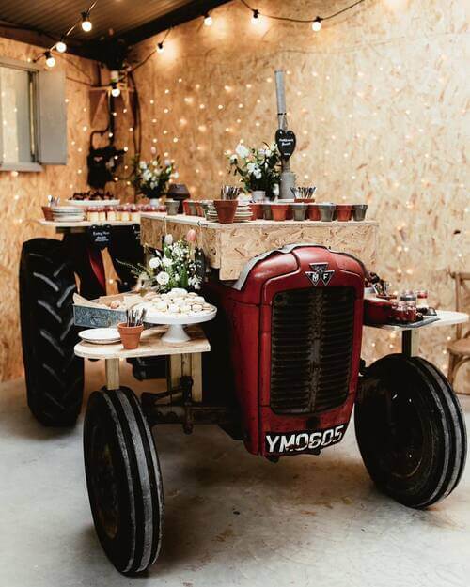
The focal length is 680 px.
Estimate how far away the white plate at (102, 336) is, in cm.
296.9
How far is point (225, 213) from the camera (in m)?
3.215
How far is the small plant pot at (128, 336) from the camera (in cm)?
284.8
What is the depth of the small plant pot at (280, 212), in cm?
342.2
